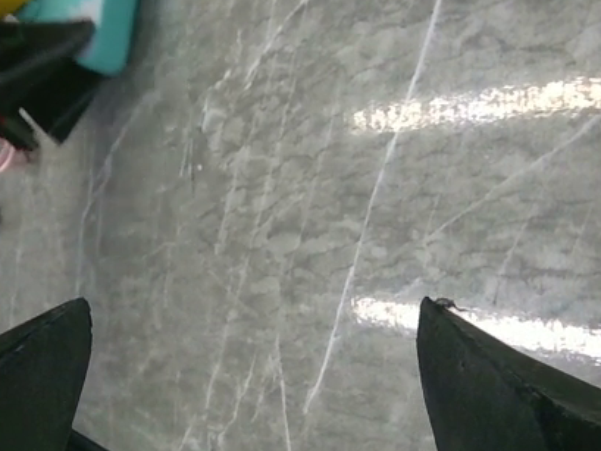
### how far away is the surface at [138, 384] from the camera in this shot
A) 75.5 cm B) 47.3 cm
B

### how far away is the surface at [52, 422] from the camera in this shot
A) 21.5 cm B) 12.0 cm C) 38.5 cm
B

### how far away is the surface at [188, 434] from the camera in this shot
A) 13.1 cm B) 23.7 cm C) 43.1 cm
C

### how far away is the surface at [232, 128] from the camera in this shot
A) 83.3 cm B) 55.4 cm C) 36.8 cm D) 24.5 cm
C

### how far away is the surface at [468, 212] from the camera in this shot
A) 6.8 cm B) 52.7 cm C) 26.7 cm D) 13.5 cm
C

### how far away is the surface at [594, 9] from the camera in this shot
A) 22.6 cm B) 46.3 cm
A

### How far does the camera sit from the surface at [375, 390]?
A) 139.3 cm B) 31.0 cm C) 65.8 cm D) 14.7 cm
B

